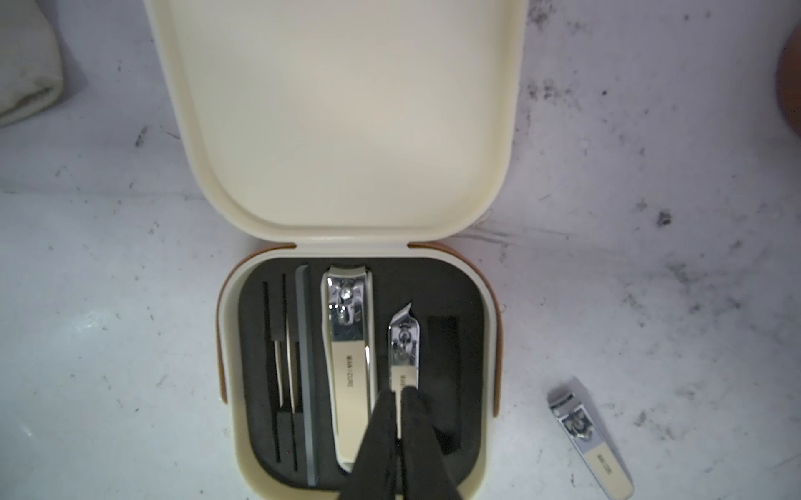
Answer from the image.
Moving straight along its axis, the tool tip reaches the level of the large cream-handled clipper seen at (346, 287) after 0.026 meters.
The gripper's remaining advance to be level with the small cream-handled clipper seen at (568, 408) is 0.018 meters.
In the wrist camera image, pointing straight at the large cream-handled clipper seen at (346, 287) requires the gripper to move up.
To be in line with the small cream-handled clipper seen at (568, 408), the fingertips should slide 0.075 meters to the right.
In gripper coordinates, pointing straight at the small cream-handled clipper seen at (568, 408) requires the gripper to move down.
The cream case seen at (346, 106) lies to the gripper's left.
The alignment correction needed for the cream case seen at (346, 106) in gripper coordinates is 0.017 meters to the left and 0.085 meters up.
